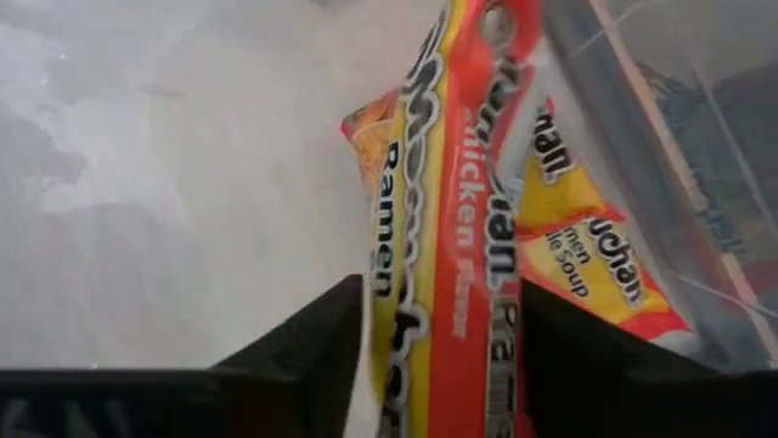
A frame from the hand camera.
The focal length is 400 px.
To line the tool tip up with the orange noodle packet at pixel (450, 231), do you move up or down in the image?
Up, in the camera frame.
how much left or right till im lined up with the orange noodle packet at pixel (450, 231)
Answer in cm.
Roughly 0.1 centimetres right.
